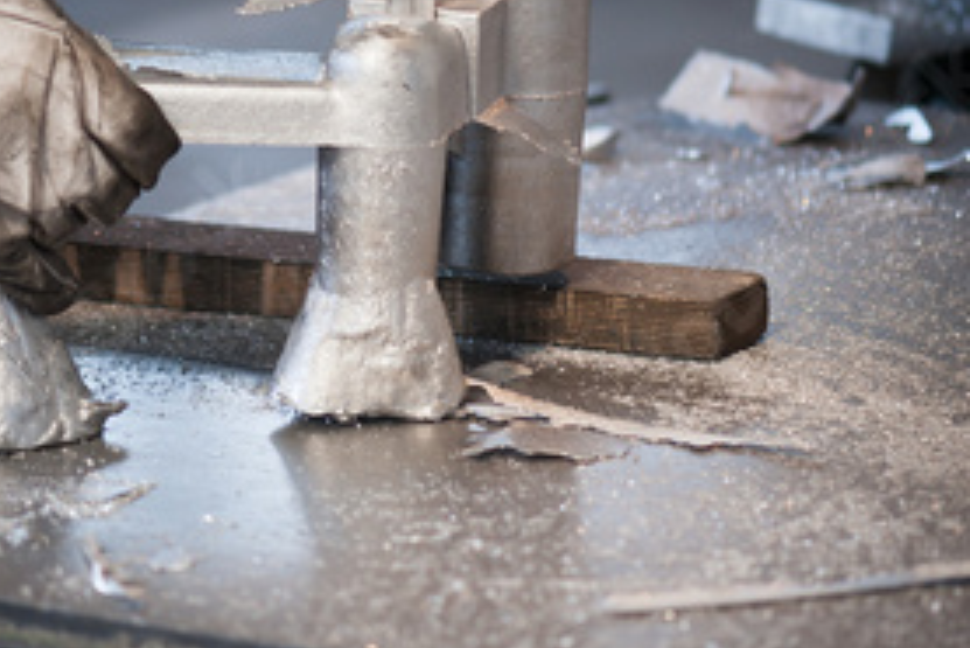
Based on this photo, what's the distance between the cut metal piece near <379, 246> and the wooden block near <470, 299>? -> About 0.13 m
The metal debris near <604, 422> and the wooden block near <470, 299>: which is the larger item? -> The wooden block
What is the distance between the camera and the wooden block near <470, 299>? -> About 1.74 m
Need the cut metal piece near <379, 246>'s length. -> About 0.16 m
